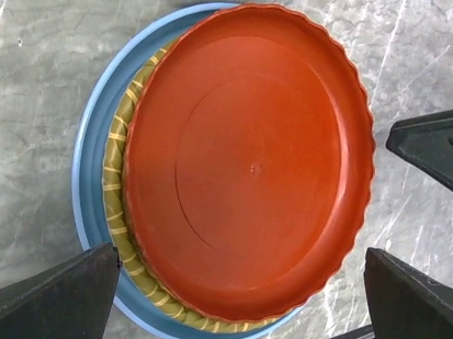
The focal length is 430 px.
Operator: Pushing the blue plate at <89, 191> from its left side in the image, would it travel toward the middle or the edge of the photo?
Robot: the middle
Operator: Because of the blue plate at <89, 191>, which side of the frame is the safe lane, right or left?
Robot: right
